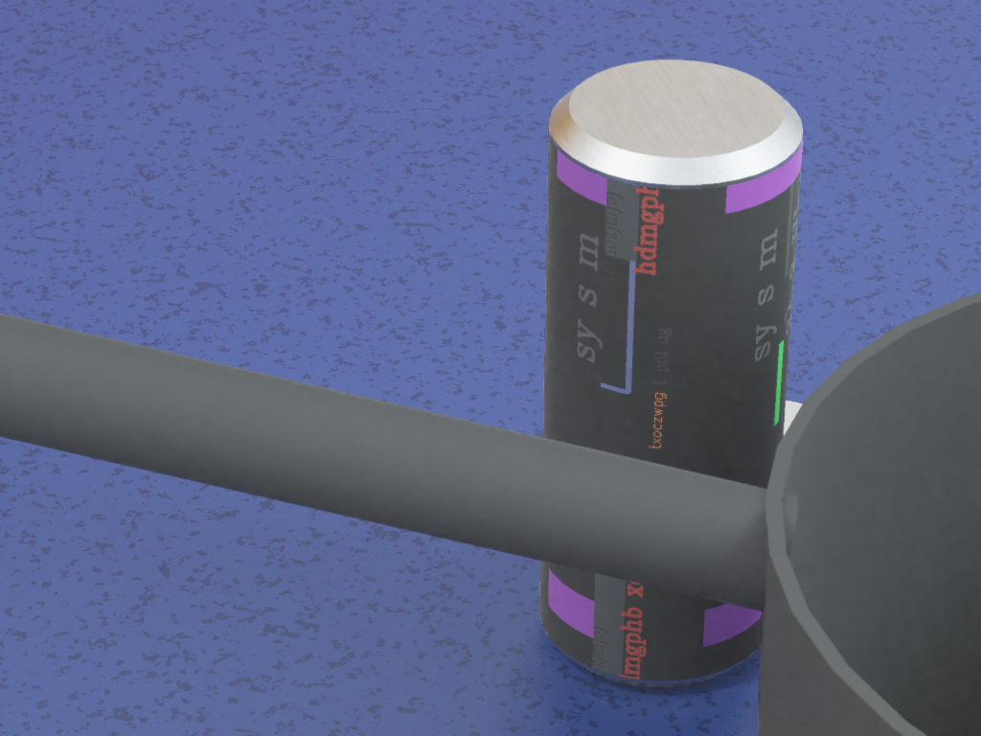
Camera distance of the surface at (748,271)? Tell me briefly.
That's 66.5 centimetres.

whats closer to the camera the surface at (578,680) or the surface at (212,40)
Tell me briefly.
The surface at (578,680), I think.

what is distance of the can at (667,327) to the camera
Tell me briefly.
66.7 centimetres, roughly.

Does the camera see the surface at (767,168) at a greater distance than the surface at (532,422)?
No

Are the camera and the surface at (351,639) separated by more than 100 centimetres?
No

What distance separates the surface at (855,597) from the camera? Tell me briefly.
It's about 65.0 centimetres away.

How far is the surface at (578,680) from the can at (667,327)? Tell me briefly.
Roughly 9.8 centimetres.

